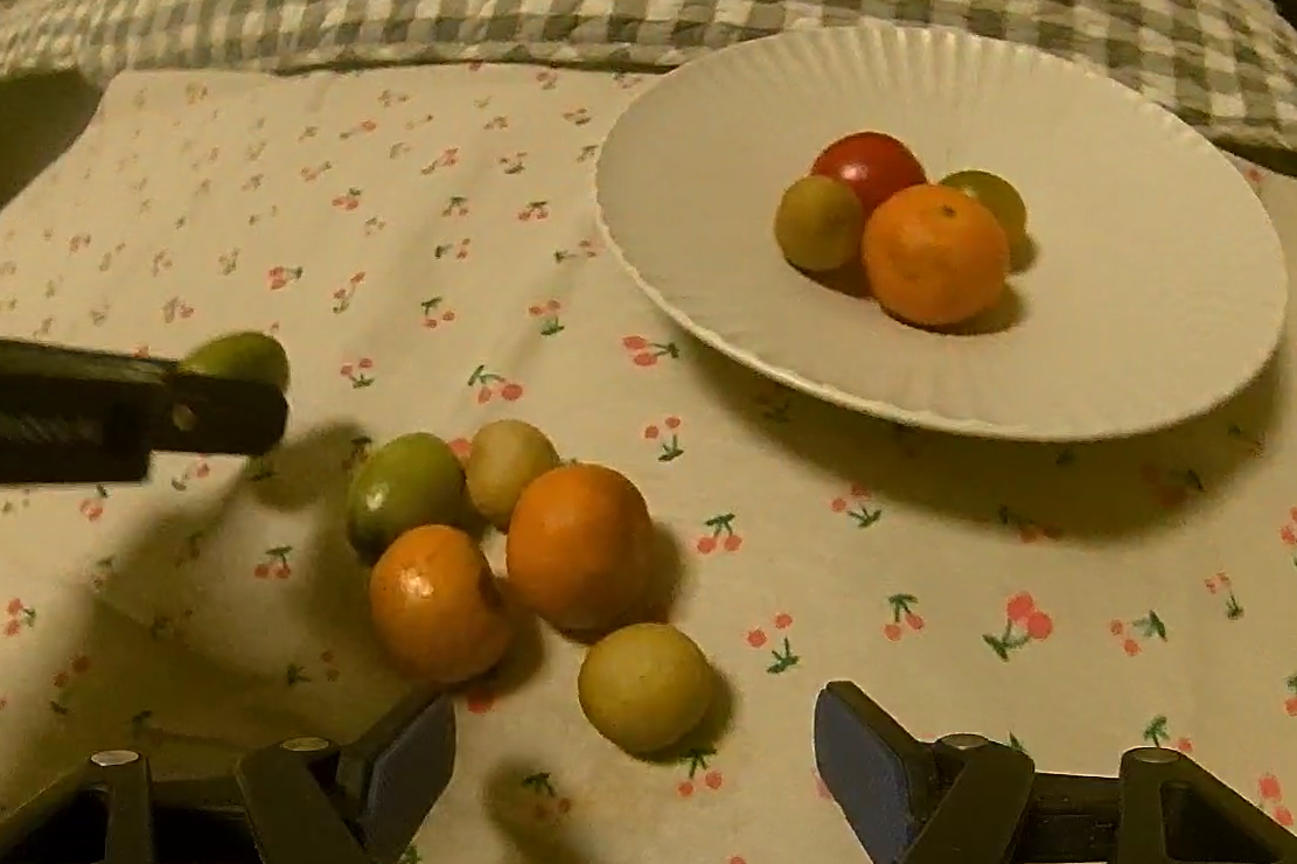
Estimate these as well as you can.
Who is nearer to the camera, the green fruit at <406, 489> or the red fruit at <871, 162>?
Looks like the green fruit.
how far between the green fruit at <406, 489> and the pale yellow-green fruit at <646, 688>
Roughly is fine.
Just about 3 in.
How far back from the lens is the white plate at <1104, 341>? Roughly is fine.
Somewhere near 9 in.
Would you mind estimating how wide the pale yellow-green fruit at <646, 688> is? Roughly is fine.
I'd say 1 in.
